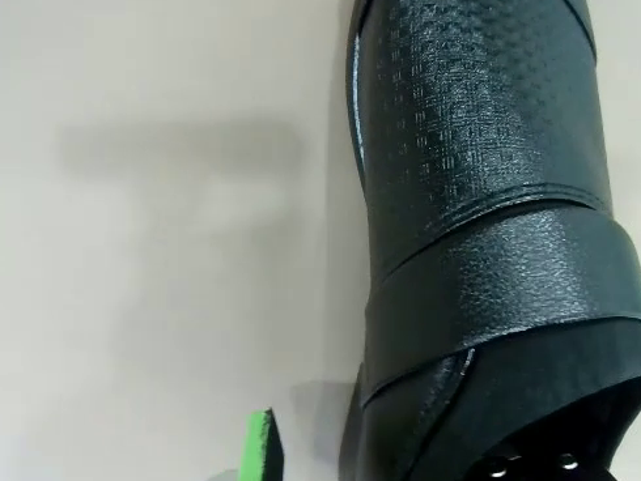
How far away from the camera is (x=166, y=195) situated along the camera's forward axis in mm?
144

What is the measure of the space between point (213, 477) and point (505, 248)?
14.7 centimetres

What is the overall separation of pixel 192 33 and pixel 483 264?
0.362 feet

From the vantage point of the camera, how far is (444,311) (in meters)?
0.089

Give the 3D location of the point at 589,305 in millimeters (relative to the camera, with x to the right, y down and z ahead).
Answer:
(52, 11, 81)

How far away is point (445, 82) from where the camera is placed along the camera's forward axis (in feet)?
0.334

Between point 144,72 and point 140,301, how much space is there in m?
0.075

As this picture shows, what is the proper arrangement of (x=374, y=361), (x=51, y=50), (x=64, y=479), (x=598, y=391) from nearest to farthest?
1. (x=598, y=391)
2. (x=374, y=361)
3. (x=51, y=50)
4. (x=64, y=479)

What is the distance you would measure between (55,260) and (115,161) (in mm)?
39

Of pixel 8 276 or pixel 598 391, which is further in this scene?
pixel 8 276

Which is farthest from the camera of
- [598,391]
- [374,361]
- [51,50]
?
[51,50]

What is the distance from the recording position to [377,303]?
0.108 m

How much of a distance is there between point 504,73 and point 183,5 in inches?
3.82

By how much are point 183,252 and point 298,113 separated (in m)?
0.058

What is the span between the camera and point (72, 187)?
13.7 centimetres

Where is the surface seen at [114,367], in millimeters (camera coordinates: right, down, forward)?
(-73, 44, 152)

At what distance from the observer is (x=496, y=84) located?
101 mm

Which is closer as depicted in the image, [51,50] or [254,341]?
[51,50]

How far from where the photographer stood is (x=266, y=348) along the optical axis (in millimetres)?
162

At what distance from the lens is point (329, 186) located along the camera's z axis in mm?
154

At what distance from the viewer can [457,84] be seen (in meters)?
0.101

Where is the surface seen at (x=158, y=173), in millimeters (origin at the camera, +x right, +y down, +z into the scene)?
(-51, -22, 143)
